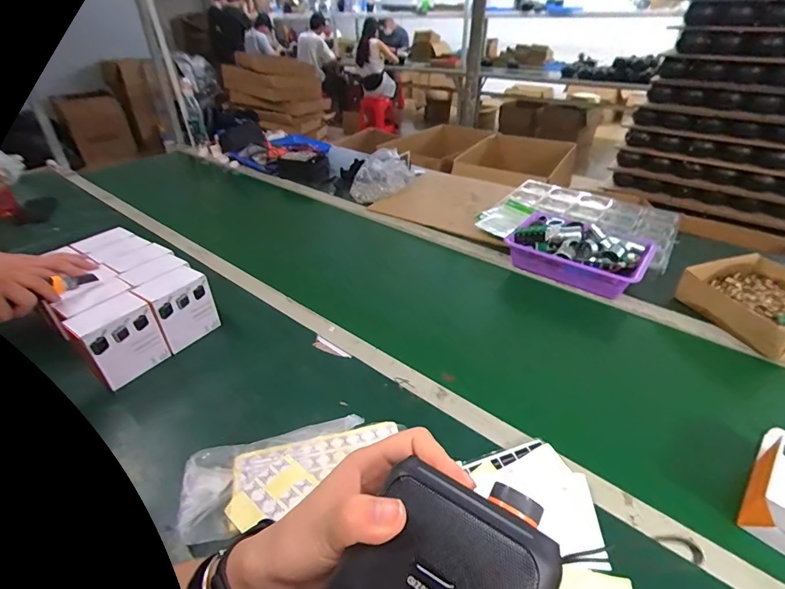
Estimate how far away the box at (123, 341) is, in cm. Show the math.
Edges: (97, 305), (140, 376)
Real size ≈ 13.2 cm
Size in the image = √((140 − 97)² + (376 − 305)²) = 83 px
Focal length ≈ 400 px
Distance = focal length × real size / size in the image = 400 × 13.2 / 83 = 63.6 cm
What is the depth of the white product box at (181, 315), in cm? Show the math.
Edges: (159, 276), (199, 339)
Real size ≈ 13.3 cm
Size in the image = √((199 − 159)² + (339 − 276)²) = 75 px
Distance = focal length × real size / size in the image = 400 × 13.3 / 75 = 70.9 cm
